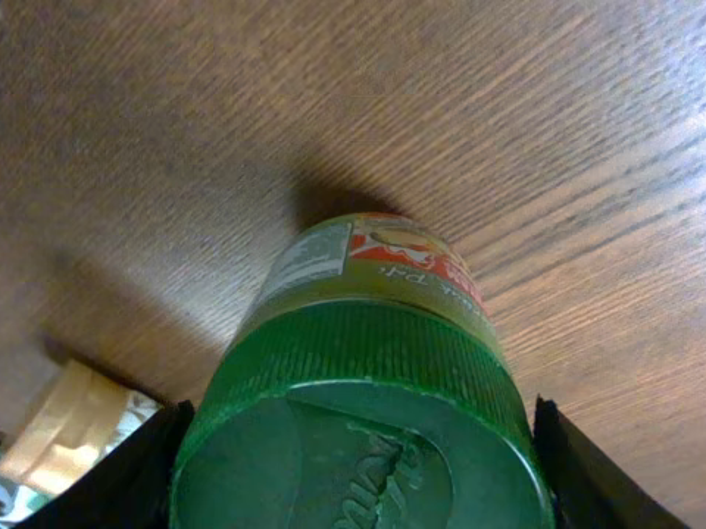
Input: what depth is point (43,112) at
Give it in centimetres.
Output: About 14 centimetres.
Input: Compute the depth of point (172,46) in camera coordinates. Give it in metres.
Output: 0.13 metres from the camera.
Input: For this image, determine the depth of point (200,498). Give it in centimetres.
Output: Looks like 8 centimetres.
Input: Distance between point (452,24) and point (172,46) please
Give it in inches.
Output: Approximately 3 inches.
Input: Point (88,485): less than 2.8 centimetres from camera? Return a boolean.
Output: False
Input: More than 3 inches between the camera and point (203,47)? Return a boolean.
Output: True
